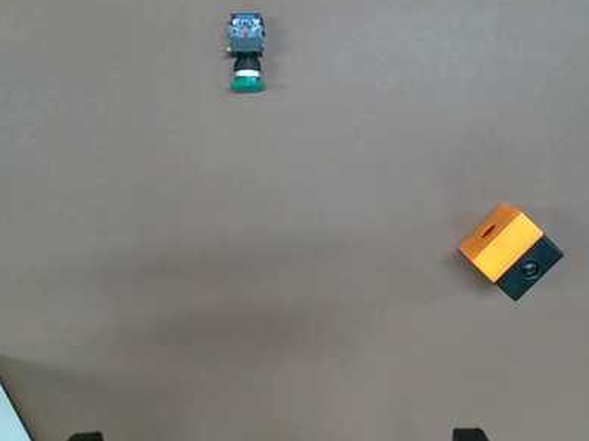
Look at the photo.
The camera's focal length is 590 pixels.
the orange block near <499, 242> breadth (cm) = 7
